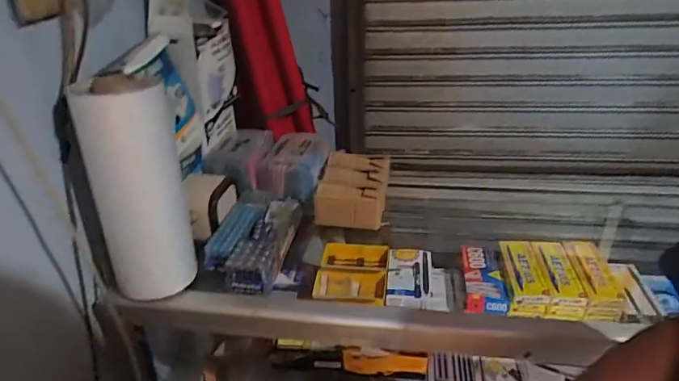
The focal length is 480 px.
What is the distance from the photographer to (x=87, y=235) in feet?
1.887

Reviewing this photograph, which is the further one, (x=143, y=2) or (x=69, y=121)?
(x=143, y=2)

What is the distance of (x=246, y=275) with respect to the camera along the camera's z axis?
0.574 meters

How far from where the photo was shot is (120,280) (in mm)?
605

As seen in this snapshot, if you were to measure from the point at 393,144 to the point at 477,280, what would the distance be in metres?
0.466

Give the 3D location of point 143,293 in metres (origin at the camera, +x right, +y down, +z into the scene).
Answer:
(-0.254, 0.134, 0.618)

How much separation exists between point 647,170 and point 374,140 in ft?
2.136

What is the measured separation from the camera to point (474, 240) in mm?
1284

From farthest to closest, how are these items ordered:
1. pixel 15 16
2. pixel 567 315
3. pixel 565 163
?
pixel 565 163
pixel 567 315
pixel 15 16

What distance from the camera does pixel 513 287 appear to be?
0.807 meters

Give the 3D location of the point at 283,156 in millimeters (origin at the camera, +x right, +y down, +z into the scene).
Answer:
(-86, -53, 734)

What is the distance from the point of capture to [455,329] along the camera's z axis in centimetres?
55.2

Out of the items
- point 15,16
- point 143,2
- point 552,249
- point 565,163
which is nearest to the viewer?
point 15,16

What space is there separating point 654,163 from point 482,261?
1.881 ft

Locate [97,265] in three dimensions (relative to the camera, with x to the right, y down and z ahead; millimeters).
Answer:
(-300, 94, 592)

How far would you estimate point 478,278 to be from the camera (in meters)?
0.838

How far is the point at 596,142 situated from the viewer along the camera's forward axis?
1114 mm

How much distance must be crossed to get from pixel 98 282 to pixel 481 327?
1.550ft

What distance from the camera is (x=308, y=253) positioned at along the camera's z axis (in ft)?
3.779

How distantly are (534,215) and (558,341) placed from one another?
762 millimetres

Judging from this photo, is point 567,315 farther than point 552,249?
No

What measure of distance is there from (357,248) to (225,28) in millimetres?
475

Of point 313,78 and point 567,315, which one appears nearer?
point 567,315
